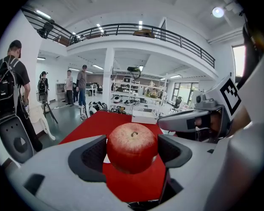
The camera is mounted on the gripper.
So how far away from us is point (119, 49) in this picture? ~5.9ft
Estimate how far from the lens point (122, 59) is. ~10.9ft
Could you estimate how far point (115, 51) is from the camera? ~7.9ft
